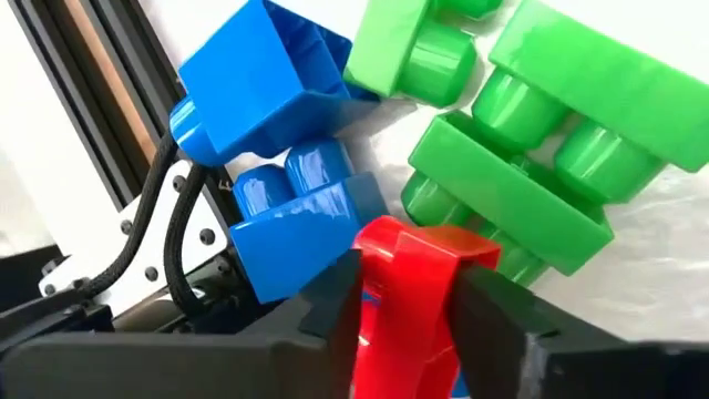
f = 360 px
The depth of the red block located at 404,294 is 9.0 cm.
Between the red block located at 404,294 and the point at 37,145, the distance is 27.4 cm.
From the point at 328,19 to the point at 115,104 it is 13.8 cm.
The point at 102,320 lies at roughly 13.5 cm from the camera.
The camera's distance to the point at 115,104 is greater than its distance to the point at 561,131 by 7.9 cm.
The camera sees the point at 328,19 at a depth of 15.2 cm.
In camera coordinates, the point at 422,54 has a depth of 10.8 cm.
